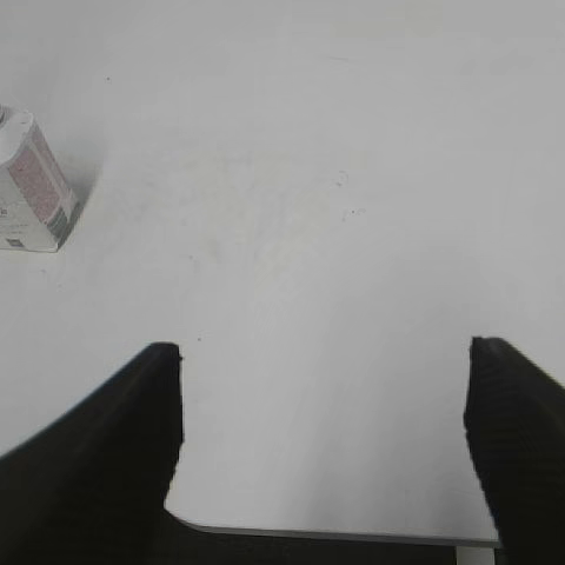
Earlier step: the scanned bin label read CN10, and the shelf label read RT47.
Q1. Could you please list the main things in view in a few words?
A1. A carton-like container, a flat surface, two gripper fingers

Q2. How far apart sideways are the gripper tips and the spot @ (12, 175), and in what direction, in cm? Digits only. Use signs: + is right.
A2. -19.8

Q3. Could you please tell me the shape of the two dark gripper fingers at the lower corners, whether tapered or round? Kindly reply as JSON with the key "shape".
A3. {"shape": "tapered"}

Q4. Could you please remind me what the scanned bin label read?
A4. The scanned bin label read CN10.

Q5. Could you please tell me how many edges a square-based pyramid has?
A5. Eight edges

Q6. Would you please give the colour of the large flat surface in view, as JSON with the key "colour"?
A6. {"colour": "white"}

